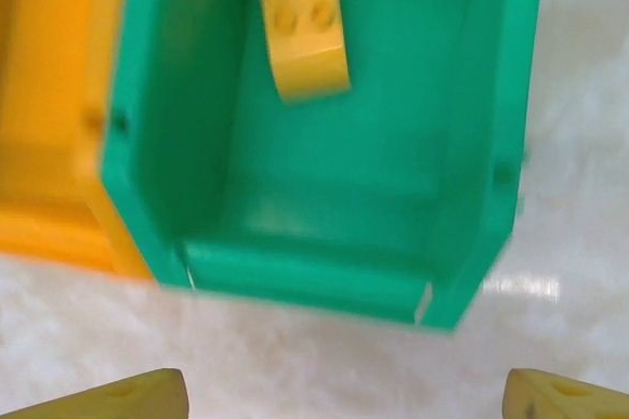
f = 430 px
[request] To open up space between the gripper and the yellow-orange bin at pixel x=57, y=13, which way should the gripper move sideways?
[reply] right
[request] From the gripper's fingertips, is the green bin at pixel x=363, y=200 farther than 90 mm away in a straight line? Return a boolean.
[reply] True
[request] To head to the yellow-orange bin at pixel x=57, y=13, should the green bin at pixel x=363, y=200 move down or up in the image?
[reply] up
